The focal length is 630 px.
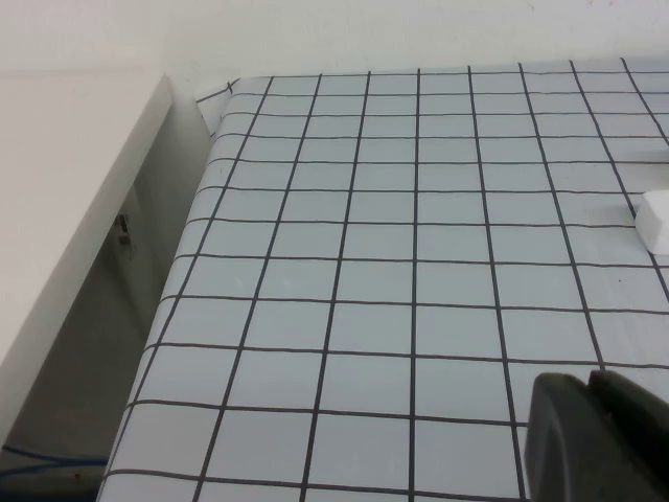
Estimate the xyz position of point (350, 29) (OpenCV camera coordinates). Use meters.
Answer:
(0.013, -0.215, 0.602)

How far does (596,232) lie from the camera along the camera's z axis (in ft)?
1.325

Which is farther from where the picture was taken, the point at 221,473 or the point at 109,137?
the point at 109,137

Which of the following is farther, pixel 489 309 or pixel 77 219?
pixel 77 219

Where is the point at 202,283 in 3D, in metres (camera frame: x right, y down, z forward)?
(-0.080, 0.016, 0.379)

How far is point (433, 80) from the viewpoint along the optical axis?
602 mm

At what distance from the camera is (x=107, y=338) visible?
66.4cm

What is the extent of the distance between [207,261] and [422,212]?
14.6 centimetres

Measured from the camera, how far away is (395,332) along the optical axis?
1.117 feet

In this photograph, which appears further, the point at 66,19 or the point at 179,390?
the point at 66,19

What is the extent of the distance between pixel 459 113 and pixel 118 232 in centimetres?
35.6

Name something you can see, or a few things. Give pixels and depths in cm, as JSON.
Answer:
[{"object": "white panel", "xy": [73, 209], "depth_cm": 43.9}]

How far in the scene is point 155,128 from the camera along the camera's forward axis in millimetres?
583

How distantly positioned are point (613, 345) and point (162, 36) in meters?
0.489

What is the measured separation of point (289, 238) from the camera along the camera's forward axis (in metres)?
0.412

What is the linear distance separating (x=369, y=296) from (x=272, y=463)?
0.118 m

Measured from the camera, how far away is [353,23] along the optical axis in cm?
59.8

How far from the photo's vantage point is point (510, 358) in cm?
32.3
